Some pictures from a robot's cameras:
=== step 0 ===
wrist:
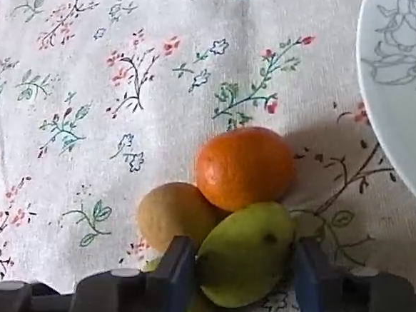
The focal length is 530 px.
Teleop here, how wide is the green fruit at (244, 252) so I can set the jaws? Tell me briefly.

Probably around 3.4 cm.

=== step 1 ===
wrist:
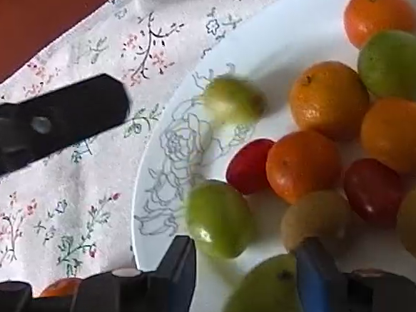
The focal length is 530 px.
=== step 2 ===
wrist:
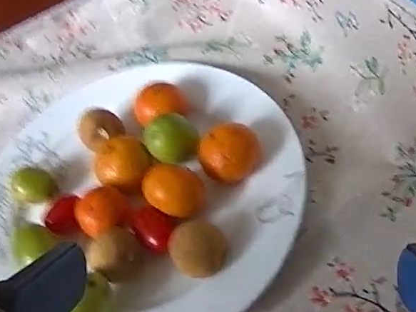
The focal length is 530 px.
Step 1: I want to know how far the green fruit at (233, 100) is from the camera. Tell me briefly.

About 25.5 cm.

